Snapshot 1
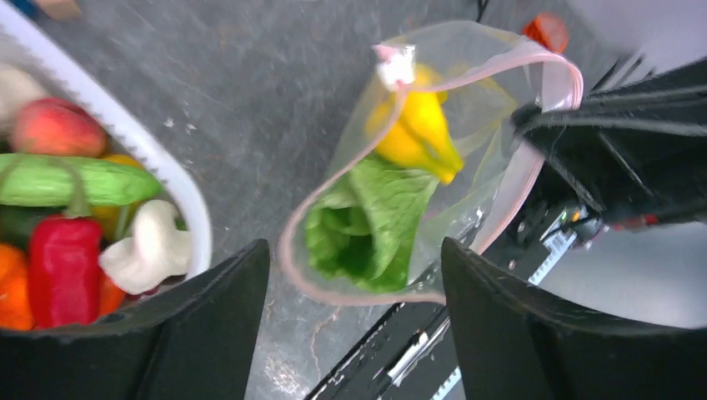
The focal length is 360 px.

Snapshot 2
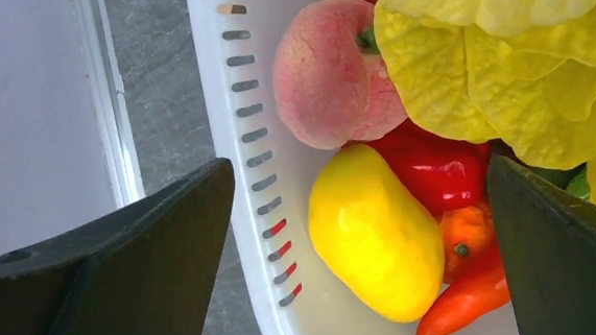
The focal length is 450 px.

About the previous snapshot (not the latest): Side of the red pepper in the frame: left.
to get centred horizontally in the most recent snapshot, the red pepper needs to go left.
